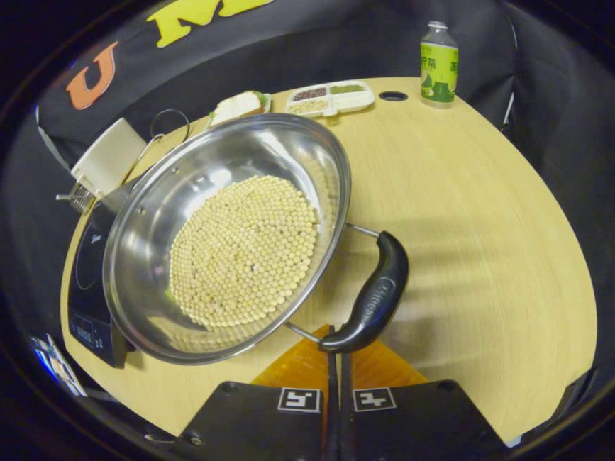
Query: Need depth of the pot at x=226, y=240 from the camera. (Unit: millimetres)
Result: 219 millimetres
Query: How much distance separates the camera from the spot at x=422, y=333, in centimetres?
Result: 13.8 centimetres
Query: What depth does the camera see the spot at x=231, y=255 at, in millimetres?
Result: 207 millimetres
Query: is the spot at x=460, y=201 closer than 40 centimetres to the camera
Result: yep
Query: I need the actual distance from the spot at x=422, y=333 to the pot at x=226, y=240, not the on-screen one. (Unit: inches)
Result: 7.8 inches
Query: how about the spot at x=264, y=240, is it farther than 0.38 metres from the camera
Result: nope
